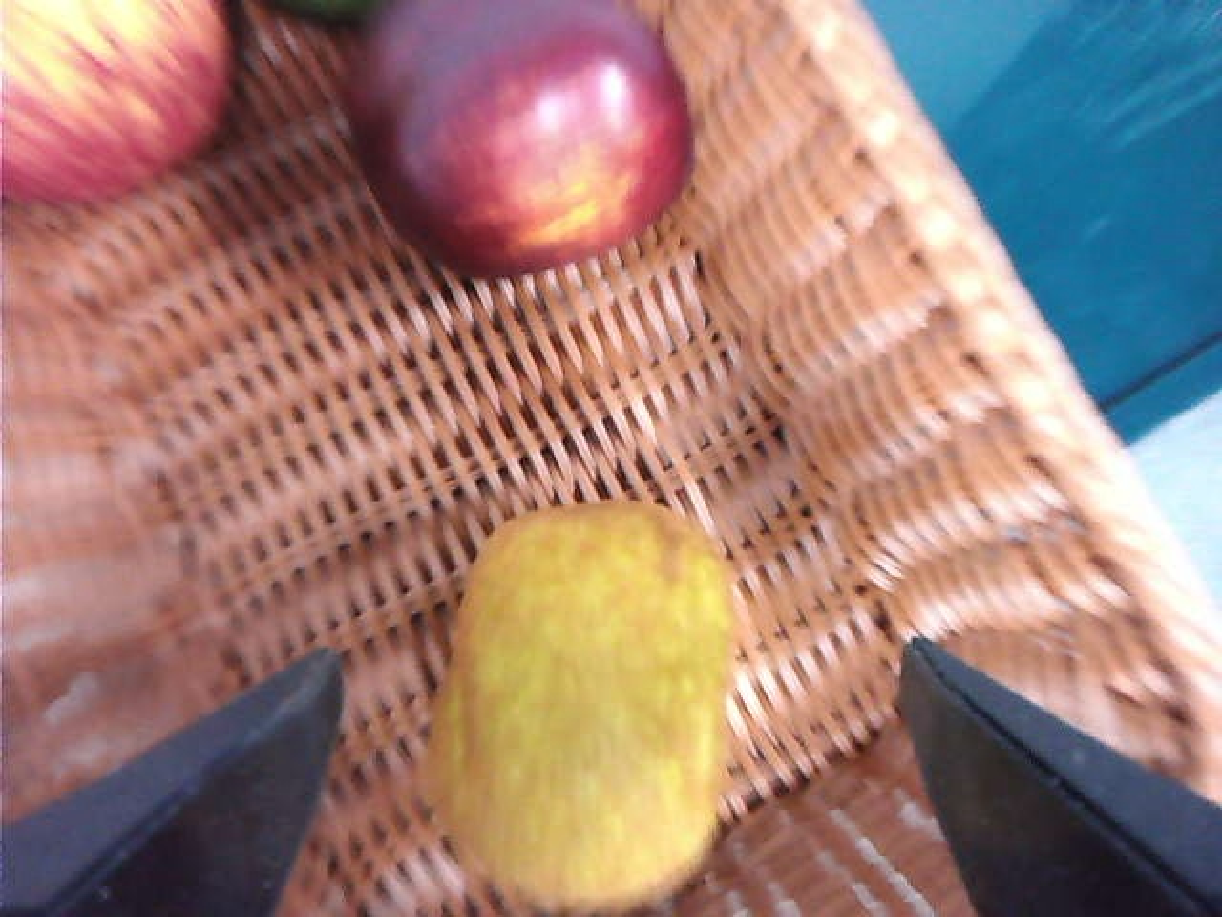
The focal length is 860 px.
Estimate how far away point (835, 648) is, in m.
0.195
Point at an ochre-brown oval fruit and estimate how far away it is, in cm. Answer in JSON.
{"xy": [583, 698], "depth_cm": 13.9}
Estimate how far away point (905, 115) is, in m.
0.158
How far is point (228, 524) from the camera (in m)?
0.191
